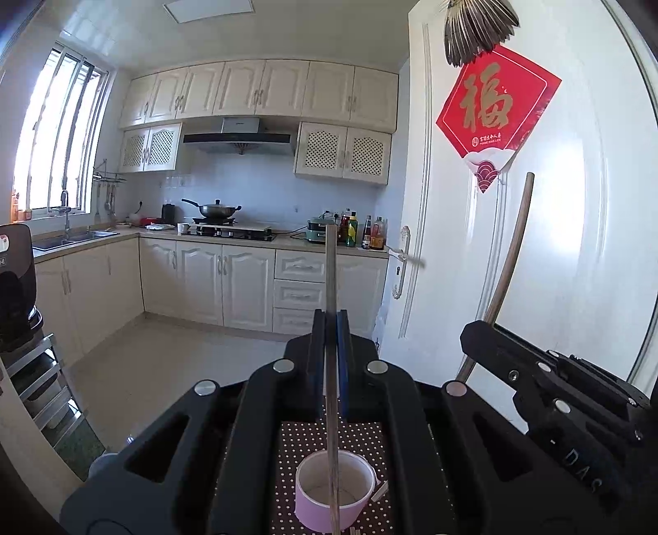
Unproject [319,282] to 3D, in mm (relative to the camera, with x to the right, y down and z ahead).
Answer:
(-85, 205, 1792)

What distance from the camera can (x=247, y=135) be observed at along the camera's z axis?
1660 mm

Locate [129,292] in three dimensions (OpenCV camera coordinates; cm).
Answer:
(-158.1, 30.5, 150.5)

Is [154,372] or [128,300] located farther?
[128,300]

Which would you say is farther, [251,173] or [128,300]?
[251,173]

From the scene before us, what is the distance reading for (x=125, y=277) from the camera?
145.1 cm

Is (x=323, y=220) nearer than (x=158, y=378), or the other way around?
(x=158, y=378)

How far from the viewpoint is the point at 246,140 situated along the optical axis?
5.478 ft

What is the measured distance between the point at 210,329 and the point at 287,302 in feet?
2.265

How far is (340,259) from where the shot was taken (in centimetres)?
176.8

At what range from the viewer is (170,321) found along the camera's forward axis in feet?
5.774

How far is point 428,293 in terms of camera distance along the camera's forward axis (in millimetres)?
680

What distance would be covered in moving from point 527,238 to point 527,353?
0.405m

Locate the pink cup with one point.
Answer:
(312, 510)

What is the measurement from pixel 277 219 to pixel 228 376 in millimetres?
1375

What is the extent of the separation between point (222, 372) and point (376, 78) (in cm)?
242.9

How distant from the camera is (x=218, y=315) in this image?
179.0 cm

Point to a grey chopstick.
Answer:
(331, 280)

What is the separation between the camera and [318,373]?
0.074 meters
